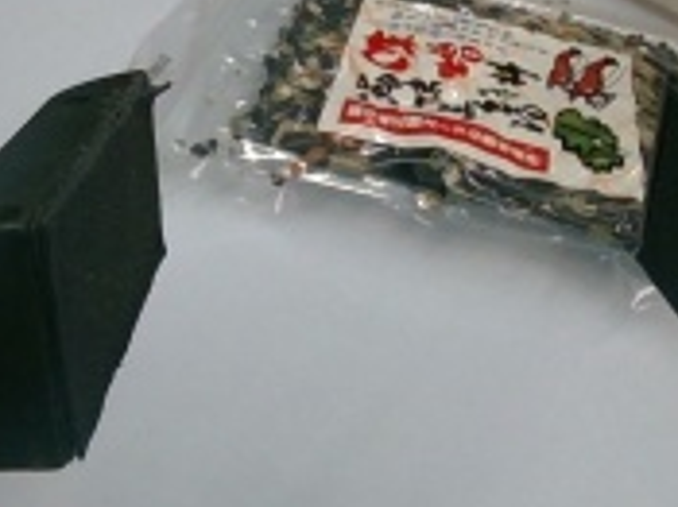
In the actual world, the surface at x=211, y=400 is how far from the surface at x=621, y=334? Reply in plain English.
The distance of the surface at x=211, y=400 from the surface at x=621, y=334 is about 0.134 meters.
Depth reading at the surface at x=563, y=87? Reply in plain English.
From the lens, the surface at x=563, y=87 is about 0.335 meters away.
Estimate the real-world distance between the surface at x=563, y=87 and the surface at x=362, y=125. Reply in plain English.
Measured in 3D, the distance from the surface at x=563, y=87 to the surface at x=362, y=125 is 0.091 meters.
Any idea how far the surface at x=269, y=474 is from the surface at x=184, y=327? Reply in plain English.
Taking depth into account, the surface at x=269, y=474 and the surface at x=184, y=327 are 0.053 meters apart.
